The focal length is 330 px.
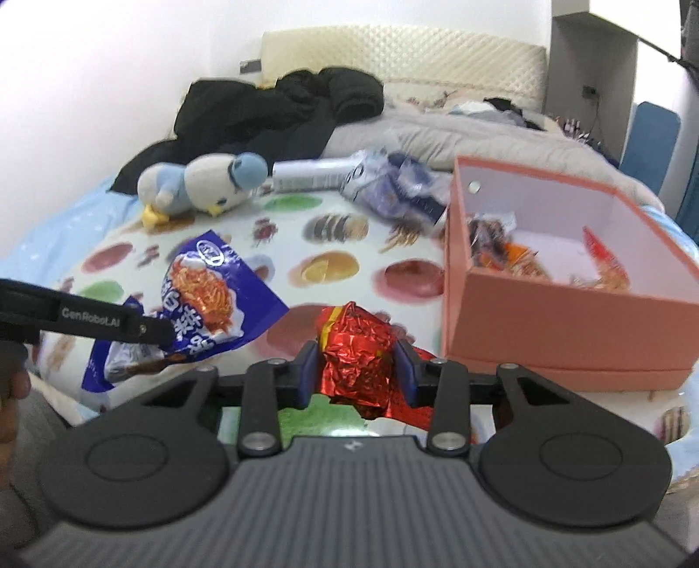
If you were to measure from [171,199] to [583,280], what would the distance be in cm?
67.2

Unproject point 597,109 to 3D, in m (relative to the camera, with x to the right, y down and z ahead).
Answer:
(1.540, -1.028, 1.436)

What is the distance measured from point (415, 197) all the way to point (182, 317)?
1.226 ft

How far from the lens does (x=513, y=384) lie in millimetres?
77

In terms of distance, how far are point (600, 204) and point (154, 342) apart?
622 millimetres

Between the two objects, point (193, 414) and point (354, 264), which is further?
point (354, 264)

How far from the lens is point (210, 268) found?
218 mm

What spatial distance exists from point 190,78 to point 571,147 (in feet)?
7.05

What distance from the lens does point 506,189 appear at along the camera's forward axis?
0.47 meters

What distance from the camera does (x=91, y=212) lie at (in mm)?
612

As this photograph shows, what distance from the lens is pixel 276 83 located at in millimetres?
858

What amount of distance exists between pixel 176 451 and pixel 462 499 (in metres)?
0.05

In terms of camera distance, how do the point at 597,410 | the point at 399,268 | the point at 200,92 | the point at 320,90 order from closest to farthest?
the point at 597,410 → the point at 399,268 → the point at 200,92 → the point at 320,90

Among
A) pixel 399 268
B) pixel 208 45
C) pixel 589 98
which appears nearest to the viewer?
pixel 399 268

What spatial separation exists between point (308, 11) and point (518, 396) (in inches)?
89.31

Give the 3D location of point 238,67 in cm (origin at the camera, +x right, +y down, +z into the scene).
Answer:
(-80.5, -141.1, 182.5)

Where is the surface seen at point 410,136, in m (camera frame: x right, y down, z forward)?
(0.138, -0.329, 0.741)

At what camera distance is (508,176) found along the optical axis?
1.520 feet

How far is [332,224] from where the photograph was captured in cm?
51.4

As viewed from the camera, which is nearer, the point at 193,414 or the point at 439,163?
the point at 193,414

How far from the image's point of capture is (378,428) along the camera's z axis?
21.1 centimetres

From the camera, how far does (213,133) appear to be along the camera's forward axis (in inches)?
27.24

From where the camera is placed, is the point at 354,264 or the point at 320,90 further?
the point at 320,90
